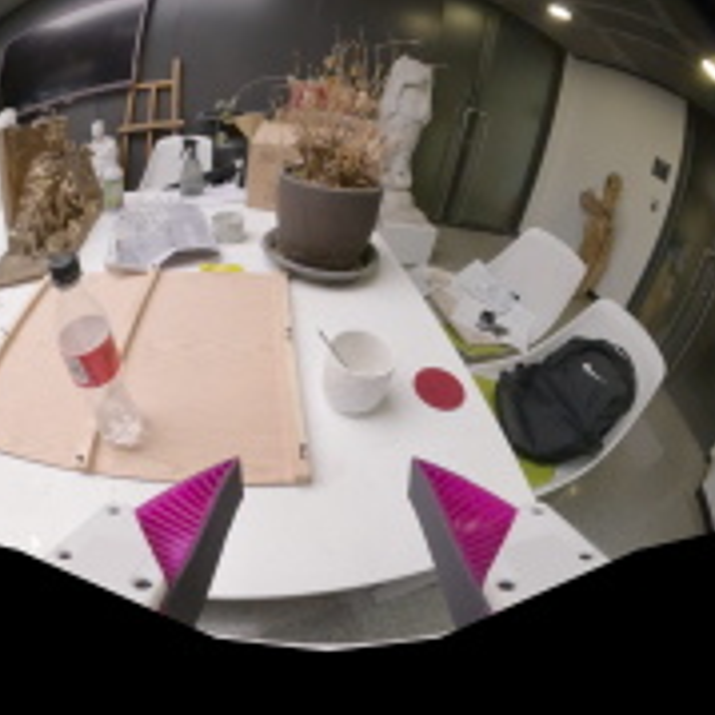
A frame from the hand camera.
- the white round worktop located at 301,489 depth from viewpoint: 0.4 meters
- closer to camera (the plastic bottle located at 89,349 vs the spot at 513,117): the plastic bottle located at 89,349
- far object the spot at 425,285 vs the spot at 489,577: the spot at 425,285
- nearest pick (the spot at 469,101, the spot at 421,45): the spot at 421,45
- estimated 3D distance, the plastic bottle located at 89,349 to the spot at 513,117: 4.0 meters
